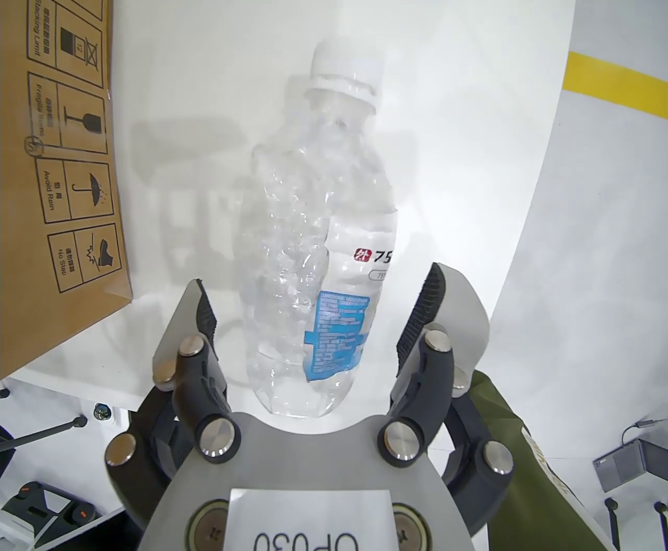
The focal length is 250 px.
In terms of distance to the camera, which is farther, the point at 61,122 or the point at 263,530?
the point at 61,122

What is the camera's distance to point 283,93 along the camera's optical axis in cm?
13.9

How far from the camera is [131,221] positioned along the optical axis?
0.172 m

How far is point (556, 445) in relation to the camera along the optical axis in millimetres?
883

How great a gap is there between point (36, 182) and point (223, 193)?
0.087 meters

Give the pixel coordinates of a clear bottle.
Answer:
(314,220)

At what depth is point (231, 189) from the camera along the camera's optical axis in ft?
0.519

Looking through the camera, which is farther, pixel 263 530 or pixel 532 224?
pixel 532 224

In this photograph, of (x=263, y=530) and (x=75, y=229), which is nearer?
(x=263, y=530)

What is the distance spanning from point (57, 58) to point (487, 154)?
230 mm

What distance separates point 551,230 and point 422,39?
87.0 centimetres

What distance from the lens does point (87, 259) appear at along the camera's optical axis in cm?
14.9

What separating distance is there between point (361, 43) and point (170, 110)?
4.63 inches

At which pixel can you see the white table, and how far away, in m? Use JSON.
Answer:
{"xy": [470, 130], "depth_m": 0.134}

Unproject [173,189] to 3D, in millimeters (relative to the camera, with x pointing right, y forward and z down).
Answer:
(-92, 162, -53)

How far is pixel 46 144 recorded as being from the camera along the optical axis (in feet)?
0.374

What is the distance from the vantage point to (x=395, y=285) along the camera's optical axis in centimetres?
16.5

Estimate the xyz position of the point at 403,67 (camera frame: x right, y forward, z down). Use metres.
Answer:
(0.049, 0.129, -0.112)

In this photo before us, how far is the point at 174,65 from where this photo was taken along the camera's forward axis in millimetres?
140
